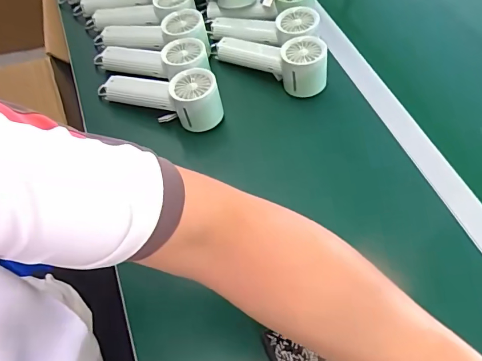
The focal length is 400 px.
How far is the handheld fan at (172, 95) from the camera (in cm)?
57.0
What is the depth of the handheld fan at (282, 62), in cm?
60.2
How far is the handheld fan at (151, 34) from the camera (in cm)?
63.2
